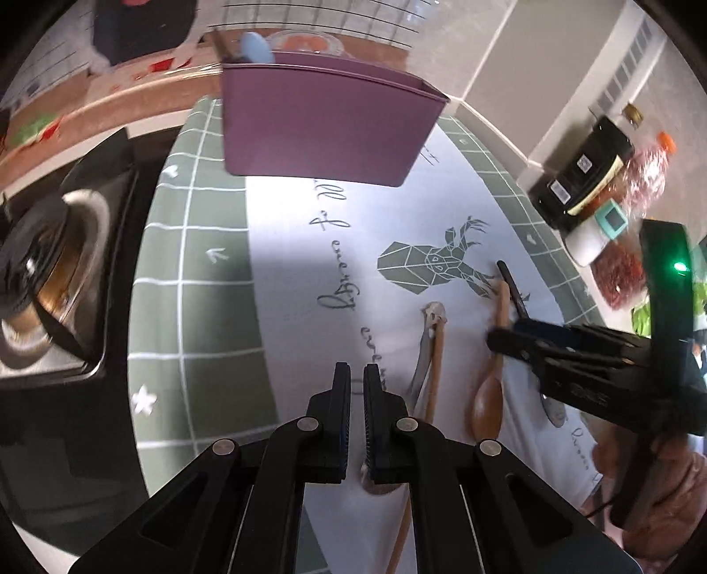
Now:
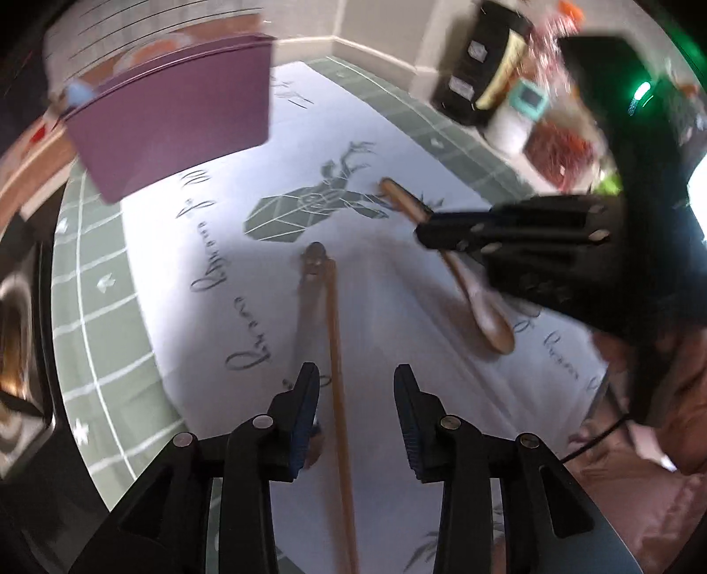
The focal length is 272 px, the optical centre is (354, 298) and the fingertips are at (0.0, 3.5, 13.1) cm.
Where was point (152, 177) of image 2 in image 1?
[285, 170]
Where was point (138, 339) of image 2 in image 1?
[247, 329]
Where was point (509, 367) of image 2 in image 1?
[544, 447]
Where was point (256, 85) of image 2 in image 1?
[415, 134]
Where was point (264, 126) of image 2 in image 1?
[404, 172]
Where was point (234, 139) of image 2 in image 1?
[375, 173]
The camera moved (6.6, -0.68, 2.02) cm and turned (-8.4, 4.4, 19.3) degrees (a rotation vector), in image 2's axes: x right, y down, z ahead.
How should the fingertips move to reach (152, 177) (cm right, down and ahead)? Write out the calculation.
Same point in image 1: (285, 170)
Lens distortion: too large to triangulate
Depth ≈ 17.6 cm
Right of the camera ≈ -18.2 cm
Down from the camera ≈ -10.9 cm
Offset = (right, down, depth) - fingertips = (-18.2, -10.9, 17.6) - (0.0, 3.5, 13.1) = (-18.2, -14.4, 4.5) cm
Is that point where the fingertips would close? no
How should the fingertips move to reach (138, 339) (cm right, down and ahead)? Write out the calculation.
Same point in image 1: (247, 329)
Lens distortion: too large to triangulate
Depth ≈ 12.9 cm
Right of the camera ≈ -13.5 cm
Down from the camera ≈ 2.5 cm
Offset = (right, down, depth) - fingertips = (-13.5, 2.5, 12.9) - (0.0, 3.5, 13.1) = (-13.5, -1.0, -0.2) cm
Is that point where the fingertips would close? no
